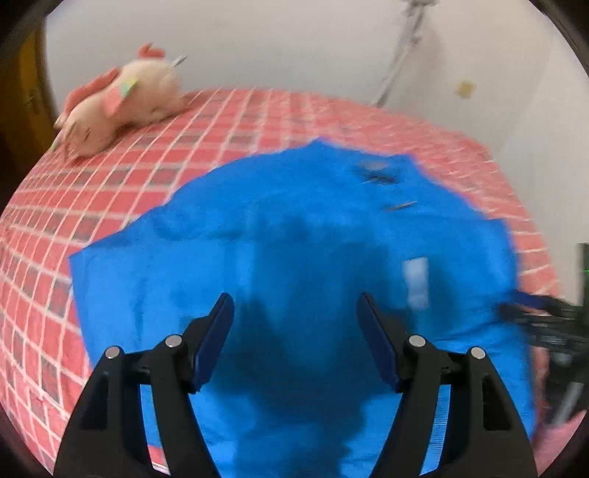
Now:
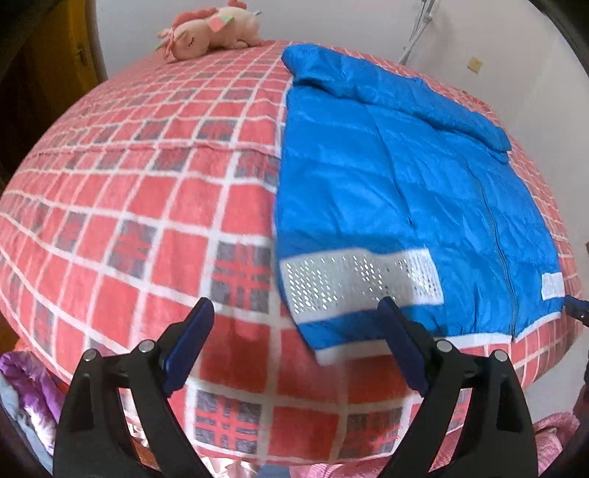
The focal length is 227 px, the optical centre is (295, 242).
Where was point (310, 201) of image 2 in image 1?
out of view
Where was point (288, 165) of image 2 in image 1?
out of view
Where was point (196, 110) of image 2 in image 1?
[72, 356]
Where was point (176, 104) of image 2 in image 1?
[55, 325]
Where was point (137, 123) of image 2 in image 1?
[35, 350]
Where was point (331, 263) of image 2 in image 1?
out of view
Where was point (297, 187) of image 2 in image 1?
out of view
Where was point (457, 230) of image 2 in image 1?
out of view
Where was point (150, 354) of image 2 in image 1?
on the gripper
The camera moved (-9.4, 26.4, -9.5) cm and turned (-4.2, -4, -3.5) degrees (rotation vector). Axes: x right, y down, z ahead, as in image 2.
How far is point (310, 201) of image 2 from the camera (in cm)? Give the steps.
Match in image 1: out of view, so can't triangulate
Depth ≈ 15.6 cm
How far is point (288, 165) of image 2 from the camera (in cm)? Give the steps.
Match in image 1: out of view, so can't triangulate
Depth ≈ 17.2 cm
